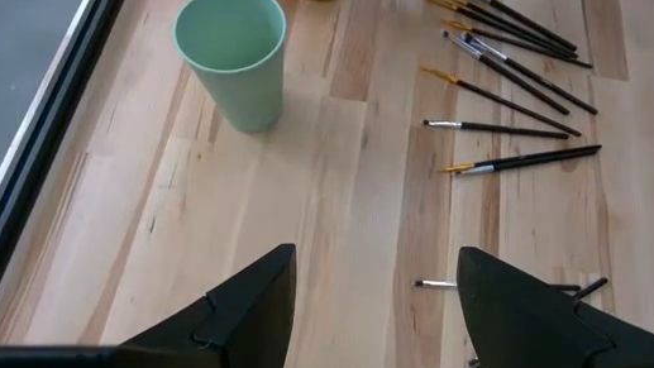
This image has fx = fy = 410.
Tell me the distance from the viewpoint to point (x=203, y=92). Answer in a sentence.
Along the camera's viewing axis, point (x=203, y=92) is 41.0 cm out.
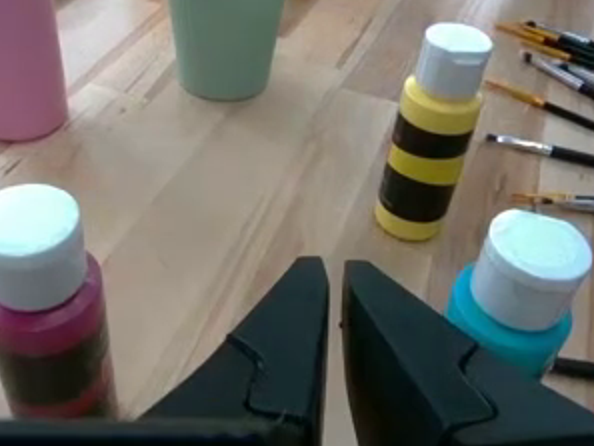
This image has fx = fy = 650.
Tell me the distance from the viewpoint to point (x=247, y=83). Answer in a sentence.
Along the camera's viewing axis, point (x=247, y=83) is 38.5 cm out.
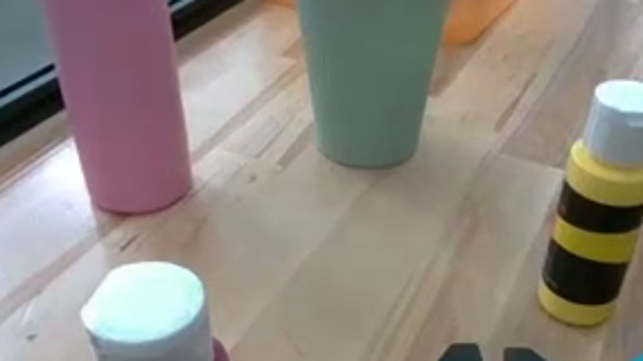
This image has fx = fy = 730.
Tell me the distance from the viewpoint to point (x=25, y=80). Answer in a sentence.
Along the camera's viewing axis, point (x=25, y=80) is 45.0 cm out.
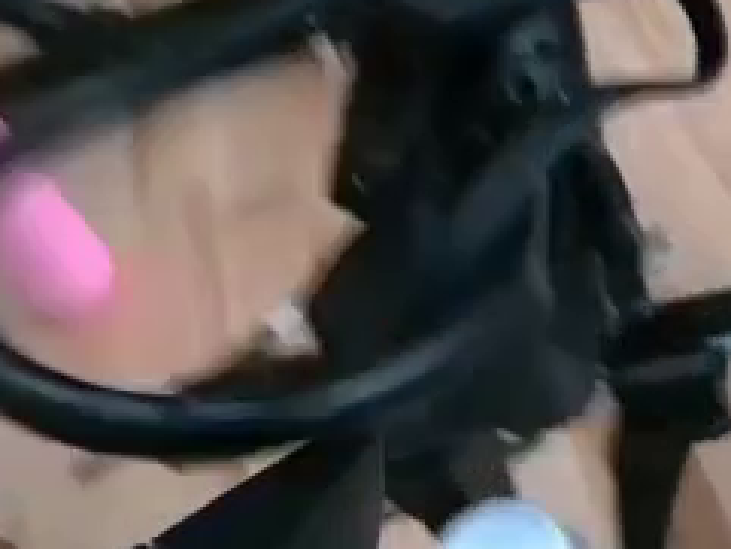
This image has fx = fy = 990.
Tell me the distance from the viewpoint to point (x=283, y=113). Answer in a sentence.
Along the camera's viewing axis, point (x=283, y=113) is 57.3 cm out.
